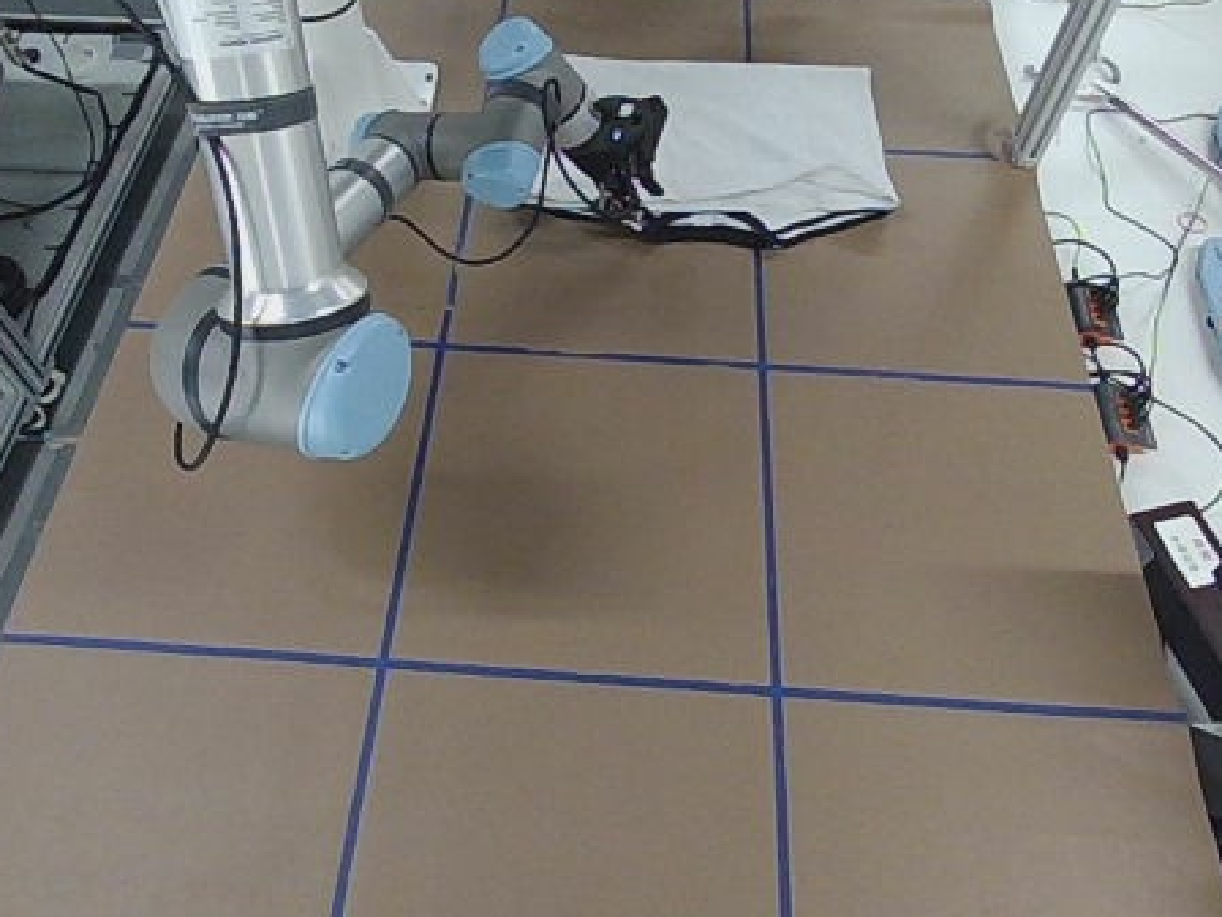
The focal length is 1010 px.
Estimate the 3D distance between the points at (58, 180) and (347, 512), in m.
1.775
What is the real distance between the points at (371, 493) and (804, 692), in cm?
51.2
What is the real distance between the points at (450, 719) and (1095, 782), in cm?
62.1
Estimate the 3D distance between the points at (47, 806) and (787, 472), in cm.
82.3
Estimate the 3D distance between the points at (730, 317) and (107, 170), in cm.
182.1
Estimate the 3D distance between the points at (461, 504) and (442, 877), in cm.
37.9
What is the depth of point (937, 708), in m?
0.998
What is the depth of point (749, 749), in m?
0.977
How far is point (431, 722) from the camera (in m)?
0.988
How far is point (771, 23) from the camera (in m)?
1.642
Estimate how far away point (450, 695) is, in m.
1.006
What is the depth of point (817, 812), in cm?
94.2
